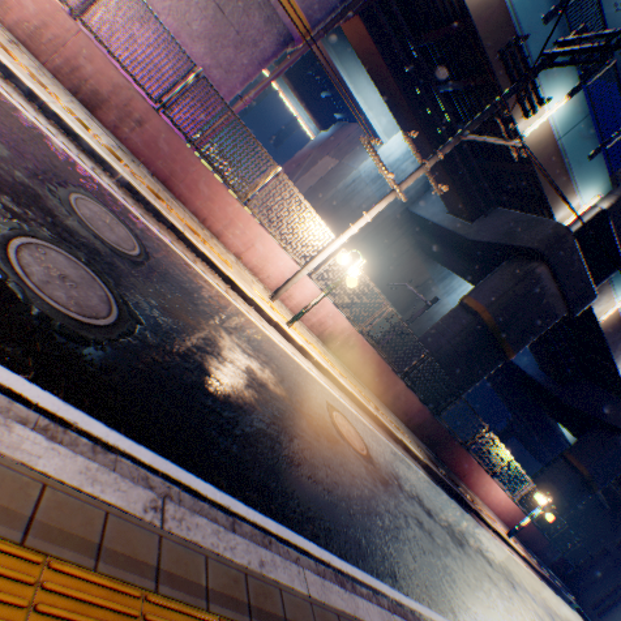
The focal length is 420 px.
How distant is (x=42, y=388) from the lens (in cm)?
285

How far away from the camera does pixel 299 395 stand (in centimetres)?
744

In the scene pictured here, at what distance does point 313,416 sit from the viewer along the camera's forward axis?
23.8 feet

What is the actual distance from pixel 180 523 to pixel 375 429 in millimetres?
8825

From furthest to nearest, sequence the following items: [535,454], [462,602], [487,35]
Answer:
[535,454] → [487,35] → [462,602]

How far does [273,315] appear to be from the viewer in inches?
373

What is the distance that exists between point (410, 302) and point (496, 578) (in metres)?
17.5

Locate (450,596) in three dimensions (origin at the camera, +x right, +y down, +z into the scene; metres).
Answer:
(2.21, 4.46, 6.36)

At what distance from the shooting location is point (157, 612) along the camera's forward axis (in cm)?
208

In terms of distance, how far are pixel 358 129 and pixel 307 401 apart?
75.5 feet

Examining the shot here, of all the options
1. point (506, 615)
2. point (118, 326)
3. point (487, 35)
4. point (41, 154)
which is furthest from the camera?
point (487, 35)

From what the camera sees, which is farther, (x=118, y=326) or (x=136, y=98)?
(x=136, y=98)

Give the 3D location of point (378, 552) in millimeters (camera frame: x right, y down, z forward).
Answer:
(904, 3121, 5336)

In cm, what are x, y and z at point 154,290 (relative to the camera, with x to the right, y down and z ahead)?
(-197, -26, 554)

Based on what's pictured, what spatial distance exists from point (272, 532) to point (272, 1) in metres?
11.1

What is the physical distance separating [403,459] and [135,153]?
9866 mm

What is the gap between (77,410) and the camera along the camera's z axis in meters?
2.95

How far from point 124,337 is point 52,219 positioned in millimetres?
1641

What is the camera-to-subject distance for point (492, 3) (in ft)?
37.8

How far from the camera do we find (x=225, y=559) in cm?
271

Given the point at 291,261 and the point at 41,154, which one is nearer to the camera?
the point at 41,154

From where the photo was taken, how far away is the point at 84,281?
168 inches

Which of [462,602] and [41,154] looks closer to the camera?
[41,154]
